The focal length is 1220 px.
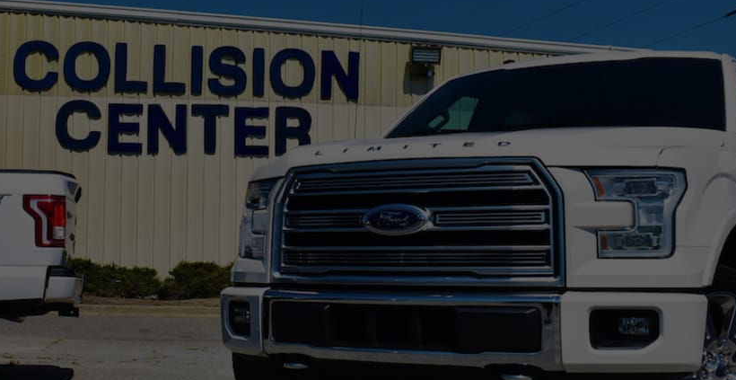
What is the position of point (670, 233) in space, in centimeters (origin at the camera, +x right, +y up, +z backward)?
(118, -17, -492)

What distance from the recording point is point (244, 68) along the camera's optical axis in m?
24.7

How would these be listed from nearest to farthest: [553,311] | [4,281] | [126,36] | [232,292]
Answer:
1. [553,311]
2. [232,292]
3. [4,281]
4. [126,36]

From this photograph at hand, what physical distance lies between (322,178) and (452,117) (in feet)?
5.40

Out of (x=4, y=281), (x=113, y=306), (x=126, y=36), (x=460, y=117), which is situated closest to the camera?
(x=460, y=117)

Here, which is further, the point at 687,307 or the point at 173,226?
the point at 173,226

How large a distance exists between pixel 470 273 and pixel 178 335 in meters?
10.2

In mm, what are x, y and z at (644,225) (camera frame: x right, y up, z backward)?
(1080, -136, -4924)

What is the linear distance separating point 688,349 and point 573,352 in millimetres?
444

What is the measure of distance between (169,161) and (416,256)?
1933 cm

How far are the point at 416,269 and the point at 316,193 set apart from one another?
0.64 metres

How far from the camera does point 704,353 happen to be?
16.9 ft

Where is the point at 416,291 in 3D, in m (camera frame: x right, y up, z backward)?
(0.19, -0.41, -5.04)

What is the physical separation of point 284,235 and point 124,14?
19.1m

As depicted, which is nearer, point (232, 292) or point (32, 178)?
point (232, 292)

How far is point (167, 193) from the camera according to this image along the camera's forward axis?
78.4 feet

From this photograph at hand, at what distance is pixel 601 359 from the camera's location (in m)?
4.75

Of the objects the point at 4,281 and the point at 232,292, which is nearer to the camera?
the point at 232,292

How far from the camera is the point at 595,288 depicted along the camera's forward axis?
4842 millimetres

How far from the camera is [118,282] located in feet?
70.3

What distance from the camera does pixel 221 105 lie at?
24.4 m

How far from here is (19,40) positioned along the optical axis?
75.7 ft

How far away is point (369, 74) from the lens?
84.6 ft
